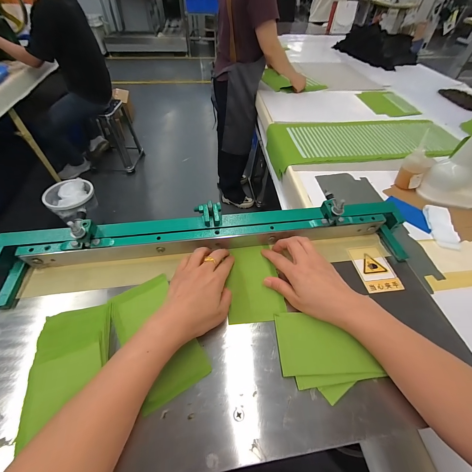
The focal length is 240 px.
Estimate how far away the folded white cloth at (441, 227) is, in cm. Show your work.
Opposite edges: (432, 205), (450, 249)
Actual size ≈ 12.3 cm
Size in the image = √((450 - 432)² + (249 - 205)²) = 48 px
Distance from the camera = focal length × actual size / size in the image = 240 × 12.3 / 48 = 61.5 cm
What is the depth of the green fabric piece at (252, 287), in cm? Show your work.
Opposite edges: (256, 246), (256, 322)
Actual size ≈ 12.1 cm
Size in the image = 322 - 246 = 76 px
Distance from the camera = focal length × actual size / size in the image = 240 × 12.1 / 76 = 38.2 cm
